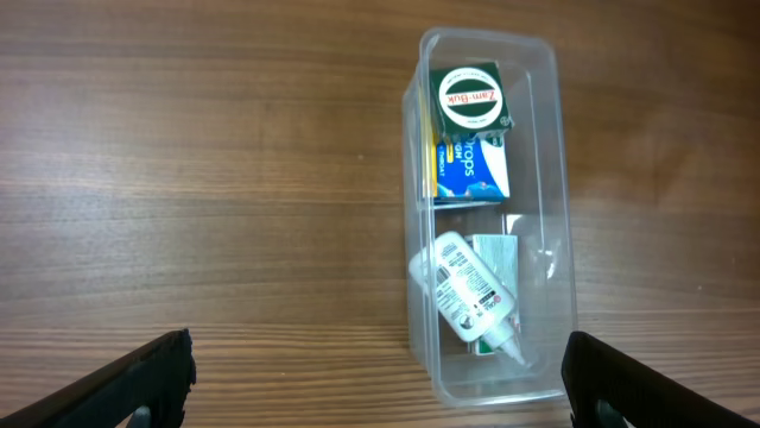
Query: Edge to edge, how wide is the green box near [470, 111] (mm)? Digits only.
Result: 64
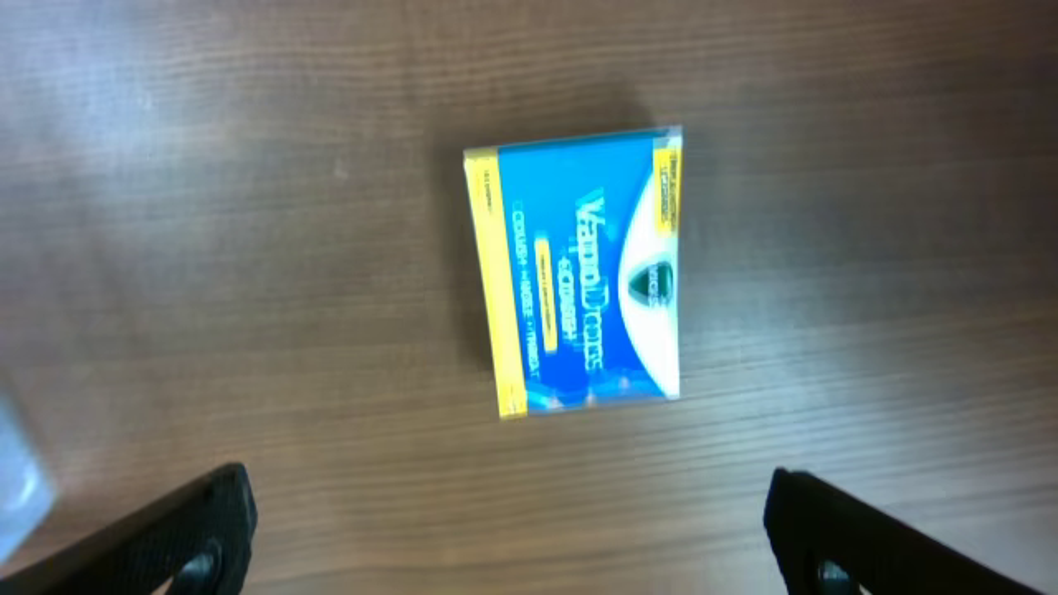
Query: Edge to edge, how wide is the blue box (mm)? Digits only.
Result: 75
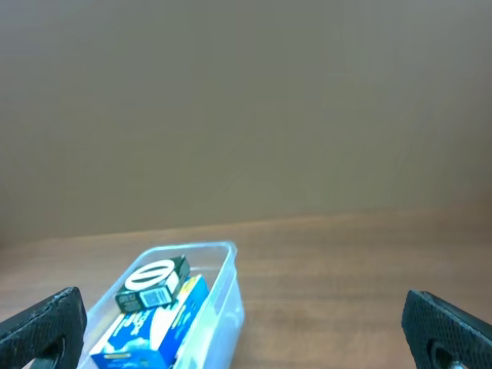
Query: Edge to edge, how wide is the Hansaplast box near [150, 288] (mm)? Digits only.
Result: 77
